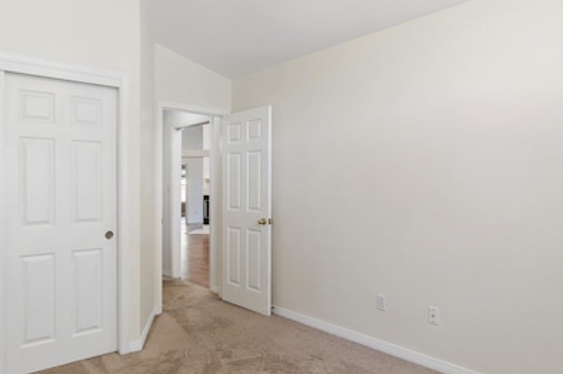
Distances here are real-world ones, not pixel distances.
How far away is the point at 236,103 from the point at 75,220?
2.30 m

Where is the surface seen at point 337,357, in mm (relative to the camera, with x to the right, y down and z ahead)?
(414, 1282, 3241)

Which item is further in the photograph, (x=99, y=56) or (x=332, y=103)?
(x=332, y=103)

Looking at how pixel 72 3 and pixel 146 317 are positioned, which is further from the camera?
pixel 146 317

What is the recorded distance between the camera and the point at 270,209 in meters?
4.26

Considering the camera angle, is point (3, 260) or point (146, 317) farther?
point (146, 317)

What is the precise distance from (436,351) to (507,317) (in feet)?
1.89

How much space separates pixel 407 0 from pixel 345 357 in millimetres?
2569

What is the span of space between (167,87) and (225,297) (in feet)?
7.58

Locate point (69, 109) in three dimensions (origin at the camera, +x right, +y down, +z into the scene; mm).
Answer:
(-1502, -548, 2956)

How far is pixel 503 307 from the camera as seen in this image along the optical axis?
2.79m

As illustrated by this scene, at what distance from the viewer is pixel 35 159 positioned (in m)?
2.81

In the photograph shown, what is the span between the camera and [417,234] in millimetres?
3222

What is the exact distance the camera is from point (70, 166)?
2.96 m

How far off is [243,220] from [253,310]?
36.3 inches

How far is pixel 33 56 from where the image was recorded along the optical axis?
273 cm

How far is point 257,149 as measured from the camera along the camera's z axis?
4.31 meters

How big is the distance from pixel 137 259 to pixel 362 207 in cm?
184

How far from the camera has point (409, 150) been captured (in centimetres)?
327

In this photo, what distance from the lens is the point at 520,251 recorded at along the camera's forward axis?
2728mm

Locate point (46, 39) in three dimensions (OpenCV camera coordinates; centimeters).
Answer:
(-157, -98, 279)
